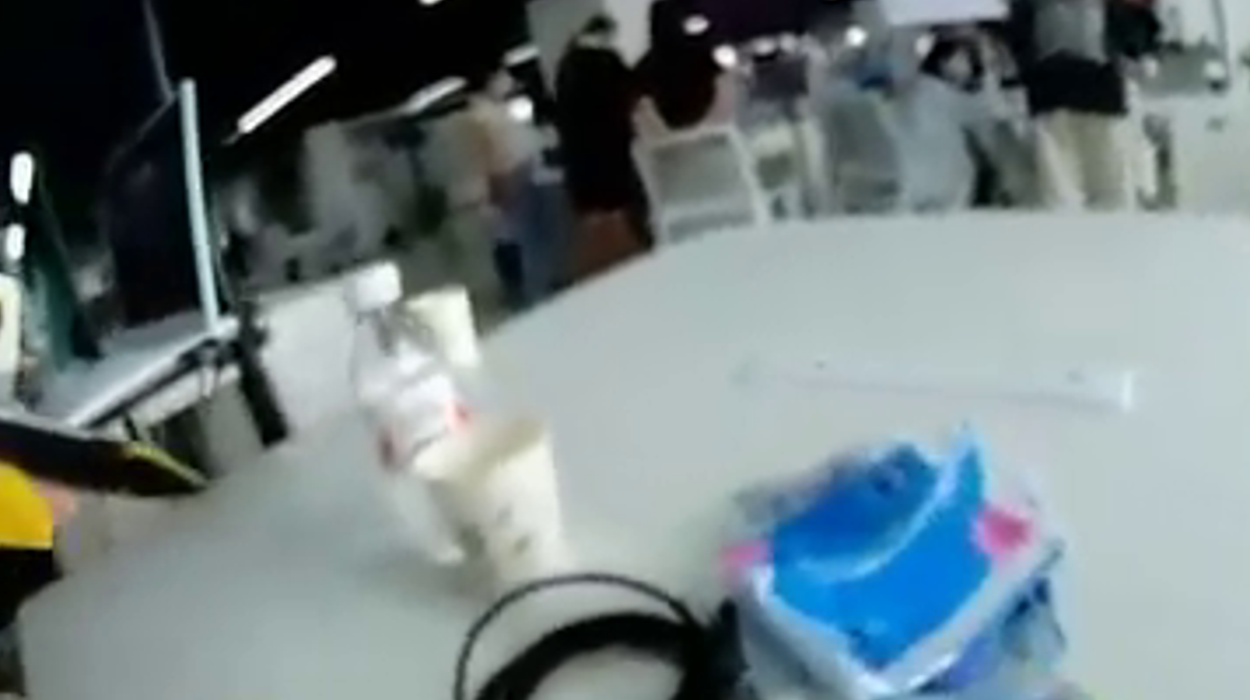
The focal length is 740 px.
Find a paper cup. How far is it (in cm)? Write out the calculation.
Position in the image: (491, 481)
Opposite edges: (445, 523), (555, 486)
Apparent size = √((555 − 445)² + (523 − 486)²) = 116 px
Actual size ≈ 5.8 cm
Depth = focal length × actual size ÷ apparent size = 740 × 5.8 ÷ 116 = 37.0 cm
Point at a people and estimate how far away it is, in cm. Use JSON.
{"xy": [1076, 89], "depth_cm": 204.9}
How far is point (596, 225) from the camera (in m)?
3.61
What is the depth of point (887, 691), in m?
0.24
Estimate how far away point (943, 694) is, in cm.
23.8
